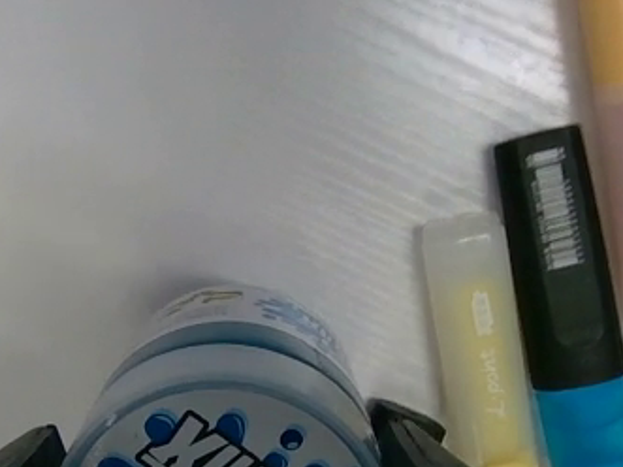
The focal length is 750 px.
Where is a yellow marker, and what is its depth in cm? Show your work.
Position in the image: (492, 437)
Opposite edges: (441, 368), (521, 358)
Size in the image = sqrt((521 - 441)^2 + (368 - 358)^2) = 81 px
Actual size: about 2.3 cm
Depth = focal length * actual size / size in the image = 750 * 2.3 / 81 = 21.3 cm
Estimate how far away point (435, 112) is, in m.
0.210
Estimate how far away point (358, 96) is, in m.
0.210
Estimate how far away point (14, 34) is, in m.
0.212
